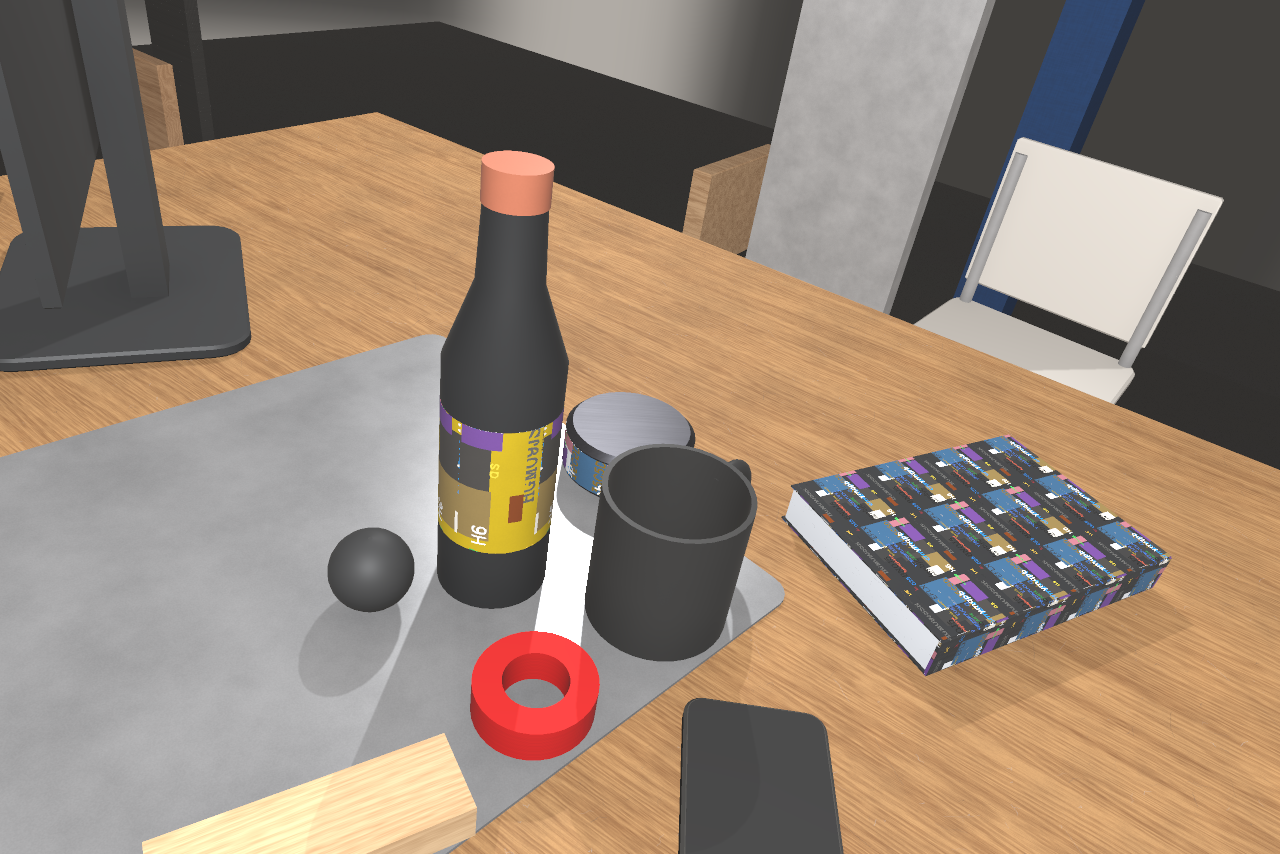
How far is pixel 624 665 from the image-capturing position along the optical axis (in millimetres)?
447

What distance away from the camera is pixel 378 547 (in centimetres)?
43.3

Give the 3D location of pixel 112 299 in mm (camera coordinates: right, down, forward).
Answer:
(-394, -95, 653)

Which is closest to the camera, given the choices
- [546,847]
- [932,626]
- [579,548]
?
[546,847]

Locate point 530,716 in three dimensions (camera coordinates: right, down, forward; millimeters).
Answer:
(-49, 130, 391)

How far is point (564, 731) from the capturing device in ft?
1.276

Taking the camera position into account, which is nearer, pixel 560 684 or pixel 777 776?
pixel 777 776

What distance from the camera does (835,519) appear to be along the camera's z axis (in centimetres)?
53.1

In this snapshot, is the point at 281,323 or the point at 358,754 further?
the point at 281,323

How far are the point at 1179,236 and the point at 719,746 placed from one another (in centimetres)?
183.7

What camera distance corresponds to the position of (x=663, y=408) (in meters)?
0.587

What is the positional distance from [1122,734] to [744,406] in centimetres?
32.9

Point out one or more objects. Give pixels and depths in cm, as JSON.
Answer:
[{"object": "bottle", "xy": [502, 397], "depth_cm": 39.0}, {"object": "book", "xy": [970, 548], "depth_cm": 52.6}]

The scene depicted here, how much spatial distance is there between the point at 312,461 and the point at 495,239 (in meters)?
0.250

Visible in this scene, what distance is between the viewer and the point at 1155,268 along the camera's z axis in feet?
6.055

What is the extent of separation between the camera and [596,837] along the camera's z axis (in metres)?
0.371

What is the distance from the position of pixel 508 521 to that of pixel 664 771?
139mm

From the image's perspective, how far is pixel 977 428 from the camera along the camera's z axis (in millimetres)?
698
